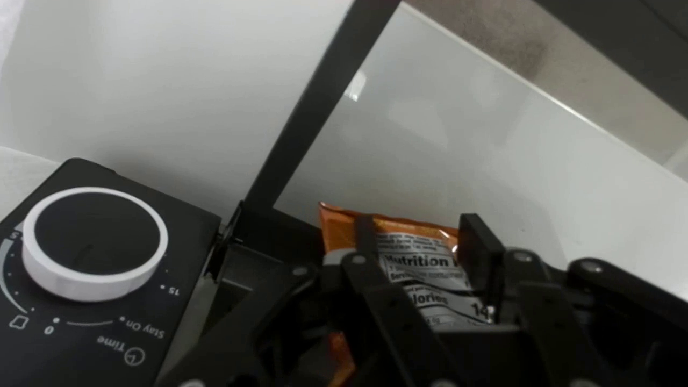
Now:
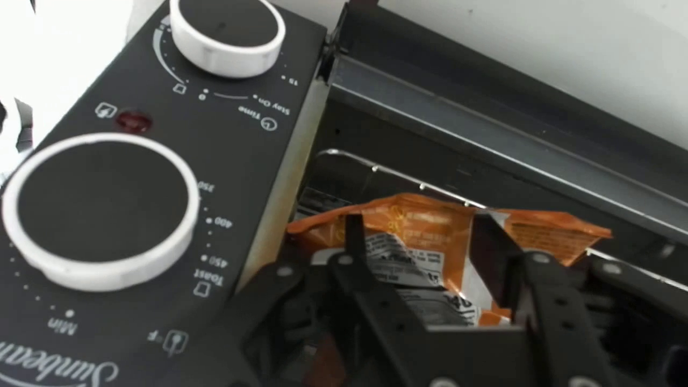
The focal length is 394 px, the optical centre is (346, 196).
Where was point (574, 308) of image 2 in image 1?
on the gripper
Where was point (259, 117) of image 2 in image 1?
[123, 348]
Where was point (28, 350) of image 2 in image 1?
out of view
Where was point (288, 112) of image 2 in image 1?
[162, 334]
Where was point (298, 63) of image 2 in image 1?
[181, 265]
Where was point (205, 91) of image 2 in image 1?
[55, 321]
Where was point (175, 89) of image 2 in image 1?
[12, 324]
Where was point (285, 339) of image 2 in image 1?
on the gripper
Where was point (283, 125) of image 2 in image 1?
[153, 353]
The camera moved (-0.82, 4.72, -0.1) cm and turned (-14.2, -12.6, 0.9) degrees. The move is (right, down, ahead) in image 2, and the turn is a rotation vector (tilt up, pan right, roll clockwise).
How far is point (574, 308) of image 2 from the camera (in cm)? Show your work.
Match in image 1: it moves with the camera, so can't triangulate
Depth by eye ≈ 9.4 cm
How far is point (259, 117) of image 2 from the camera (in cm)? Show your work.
Match in image 1: (123, 348)
Lens distortion: small
Corrected for the turn = (123, 348) rotated by (14.2, 12.6, -0.9) degrees = (237, 238)
Shift in y = 238 - 117 = 121 px
Pixels from centre = 238 - 196 = 42 px
Depth = (focal length × move down - pixels from centre × move ahead) / shift = (394 × 4.72 - 42 × (-0.1)) / 121 = (1859.68 - (-4.2)) / 121 = 1863.88 / 121 = 15.4 cm
